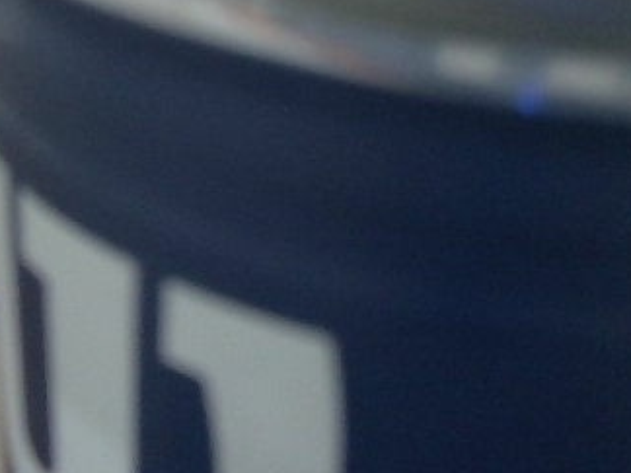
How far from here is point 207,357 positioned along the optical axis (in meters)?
0.172

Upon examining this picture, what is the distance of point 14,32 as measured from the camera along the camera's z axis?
0.753ft

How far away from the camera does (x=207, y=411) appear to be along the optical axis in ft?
0.553

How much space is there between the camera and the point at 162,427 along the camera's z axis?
6.78 inches

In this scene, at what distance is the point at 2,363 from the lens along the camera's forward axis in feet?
0.972

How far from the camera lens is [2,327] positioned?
0.306 metres
